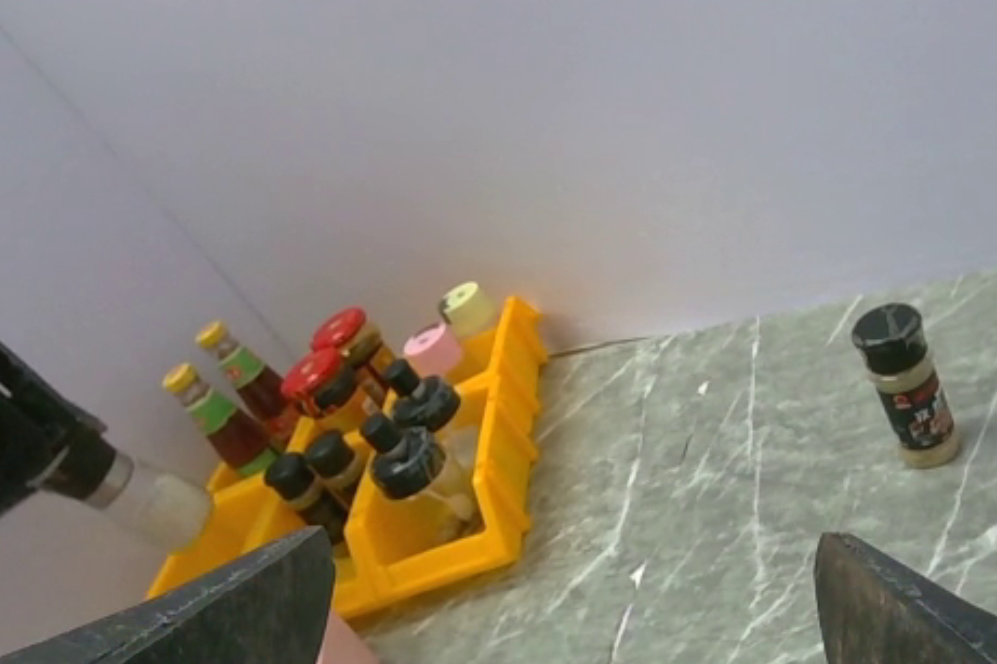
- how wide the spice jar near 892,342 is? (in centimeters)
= 3.4
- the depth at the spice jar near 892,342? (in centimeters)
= 48.9
